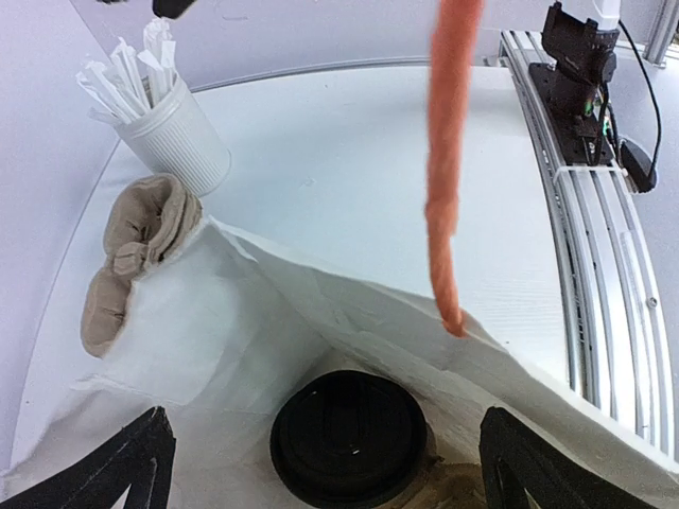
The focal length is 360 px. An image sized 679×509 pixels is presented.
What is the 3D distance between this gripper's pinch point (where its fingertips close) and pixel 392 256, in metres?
0.287

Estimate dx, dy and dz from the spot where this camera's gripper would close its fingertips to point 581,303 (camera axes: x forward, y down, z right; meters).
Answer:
(0.207, 0.003, 0.254)

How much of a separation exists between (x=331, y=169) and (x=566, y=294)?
1.013ft

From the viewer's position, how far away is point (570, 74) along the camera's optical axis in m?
0.326

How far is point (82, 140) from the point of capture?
1.807ft

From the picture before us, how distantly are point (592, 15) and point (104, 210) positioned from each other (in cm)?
71.9

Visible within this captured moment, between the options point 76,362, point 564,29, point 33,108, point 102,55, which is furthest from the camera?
point 102,55

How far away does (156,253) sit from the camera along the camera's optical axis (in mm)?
341

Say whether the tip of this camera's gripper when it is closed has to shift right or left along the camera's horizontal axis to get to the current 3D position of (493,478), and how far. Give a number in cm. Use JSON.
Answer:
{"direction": "right", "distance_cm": 4.7}

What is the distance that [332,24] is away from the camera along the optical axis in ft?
1.714

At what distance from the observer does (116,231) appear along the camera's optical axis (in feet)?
1.207

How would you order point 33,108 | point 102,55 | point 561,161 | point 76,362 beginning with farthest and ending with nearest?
point 102,55 > point 33,108 > point 76,362 > point 561,161

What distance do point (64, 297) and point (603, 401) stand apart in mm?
695

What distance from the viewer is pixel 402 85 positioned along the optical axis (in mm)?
494

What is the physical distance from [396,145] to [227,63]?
39.3 cm

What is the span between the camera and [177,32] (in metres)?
0.541

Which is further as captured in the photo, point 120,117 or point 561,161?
point 561,161

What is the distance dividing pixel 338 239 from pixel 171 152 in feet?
0.742

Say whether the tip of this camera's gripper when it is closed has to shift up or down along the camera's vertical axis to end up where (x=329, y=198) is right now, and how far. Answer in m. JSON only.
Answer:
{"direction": "up", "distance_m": 0.111}

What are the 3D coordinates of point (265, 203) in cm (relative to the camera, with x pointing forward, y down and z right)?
(44.0, -5.6, -7.9)

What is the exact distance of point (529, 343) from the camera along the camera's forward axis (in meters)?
0.294

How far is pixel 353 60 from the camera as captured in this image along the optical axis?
22.66 inches

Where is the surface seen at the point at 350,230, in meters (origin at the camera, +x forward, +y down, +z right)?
(0.395, -0.019, 0.023)

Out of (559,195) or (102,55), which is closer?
(559,195)

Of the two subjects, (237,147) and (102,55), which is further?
(102,55)

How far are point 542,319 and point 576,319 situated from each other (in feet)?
0.148

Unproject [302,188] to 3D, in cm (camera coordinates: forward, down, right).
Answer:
(43.8, -7.3, -3.3)
